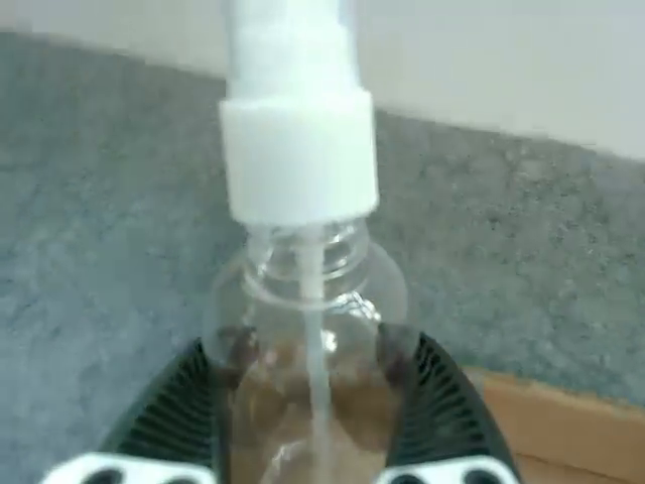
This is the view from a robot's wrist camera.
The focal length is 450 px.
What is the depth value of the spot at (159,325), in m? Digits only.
0.186
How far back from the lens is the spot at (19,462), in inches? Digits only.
6.0
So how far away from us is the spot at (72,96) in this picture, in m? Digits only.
0.296
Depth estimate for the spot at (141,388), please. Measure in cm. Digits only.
16.8
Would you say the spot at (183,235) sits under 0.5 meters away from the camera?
Yes
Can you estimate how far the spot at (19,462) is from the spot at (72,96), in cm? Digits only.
23.1
